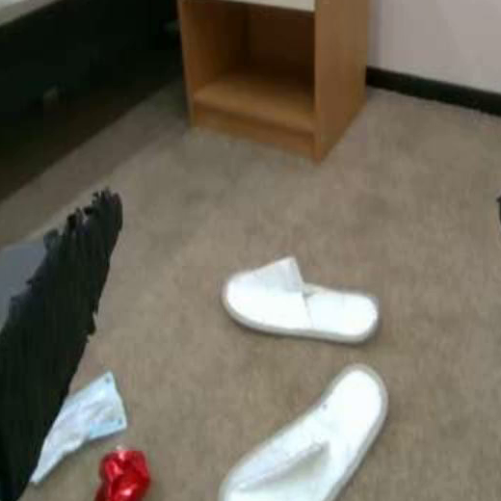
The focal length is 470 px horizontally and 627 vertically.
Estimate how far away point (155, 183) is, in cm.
112.4
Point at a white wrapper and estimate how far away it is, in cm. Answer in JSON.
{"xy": [83, 418], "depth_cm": 68.0}
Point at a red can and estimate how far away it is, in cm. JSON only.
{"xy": [118, 487], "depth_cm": 57.8}
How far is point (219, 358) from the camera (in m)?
0.76
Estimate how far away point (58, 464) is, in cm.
64.0
